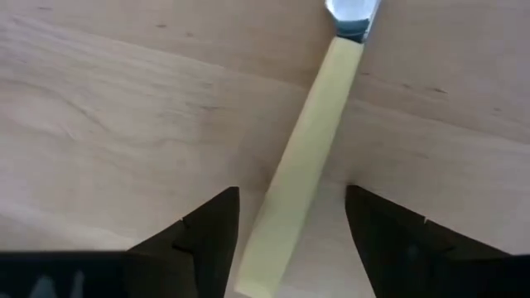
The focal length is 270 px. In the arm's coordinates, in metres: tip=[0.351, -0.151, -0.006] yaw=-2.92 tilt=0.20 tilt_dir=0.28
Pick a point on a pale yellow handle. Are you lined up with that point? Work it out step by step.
Pale yellow handle: at (308, 149)
Spot straight below the gripper: (292, 195)
Error right in the image ≈ 0.005 m
Error up in the image ≈ 0.024 m
Image right, in the arm's axes = (cos(yaw), sin(yaw)) = (cos(-2.92), sin(-2.92)) = (-0.976, -0.220)
Image up, in the arm's axes = (-sin(yaw), cos(yaw)) = (0.220, -0.976)
Move = error right × image right + error up × image up = 0.005 × (-0.976, -0.220) + 0.024 × (0.220, -0.976) = (0.000, -0.025) m
Target = tip + move = (0.351, -0.151) + (0.000, -0.025) = (0.351, -0.176) m
Length of the move = √(0.000² + (-0.025)²) = 0.025 m
Lined up (within 0.02 m)? 0.025 ≥ 0.02, so no
